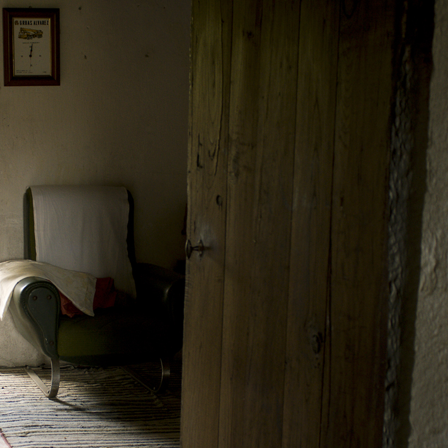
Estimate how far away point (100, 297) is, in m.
4.289
